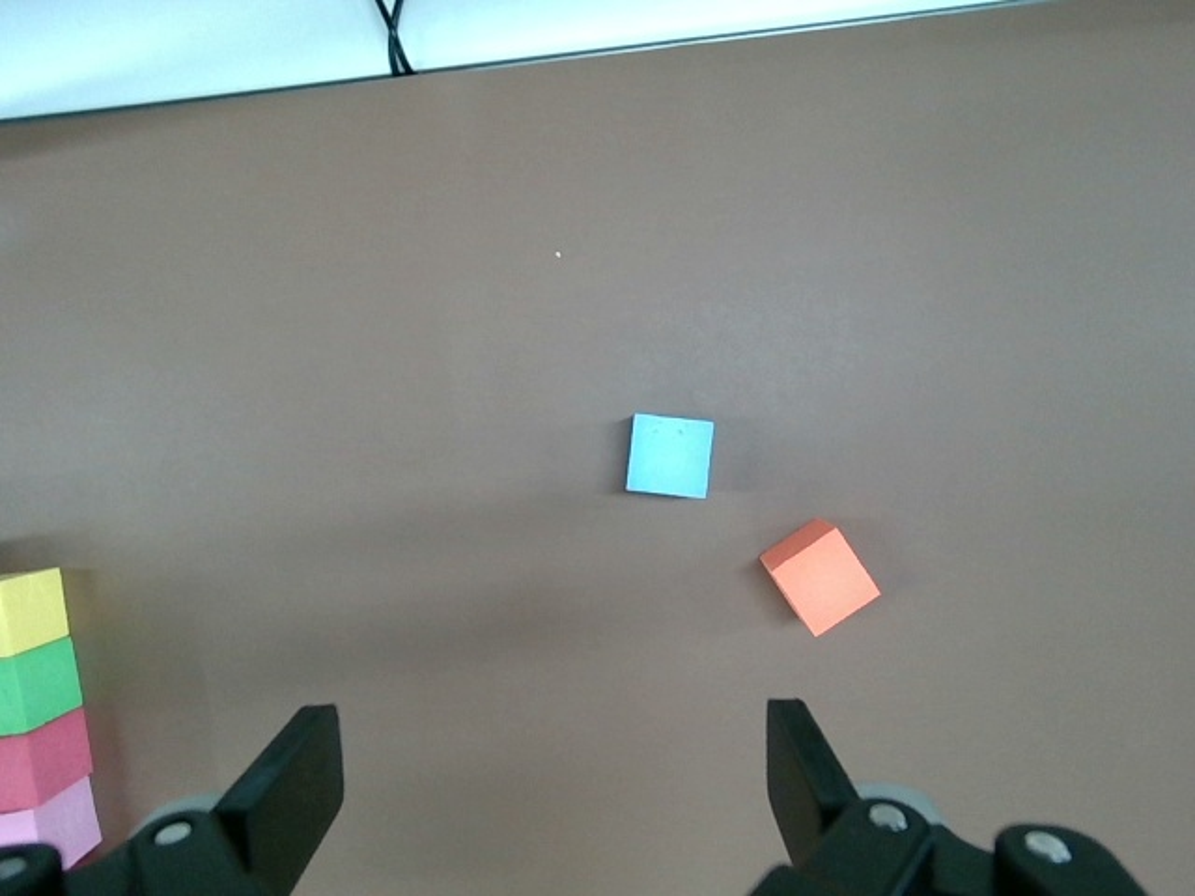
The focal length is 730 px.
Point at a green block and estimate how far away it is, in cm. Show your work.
Pixel: (40, 680)
Opposite edges: (27, 652), (45, 723)
Span in pixels = √((45 − 27)² + (723 − 652)²) = 73 px
True span ≈ 6.2 cm
Depth = focal length × true span / span in pixels = 730 × 6.2 / 73 = 62.0 cm
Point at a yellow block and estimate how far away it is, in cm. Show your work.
Pixel: (30, 596)
Opposite edges: (25, 574), (35, 646)
Span in pixels = √((35 − 25)² + (646 − 574)²) = 73 px
True span ≈ 6.0 cm
Depth = focal length × true span / span in pixels = 730 × 6.0 / 73 = 60.0 cm
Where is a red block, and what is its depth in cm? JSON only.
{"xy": [43, 760], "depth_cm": 58.5}
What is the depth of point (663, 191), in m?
0.603
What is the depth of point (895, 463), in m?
0.605
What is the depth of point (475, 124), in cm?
60.5
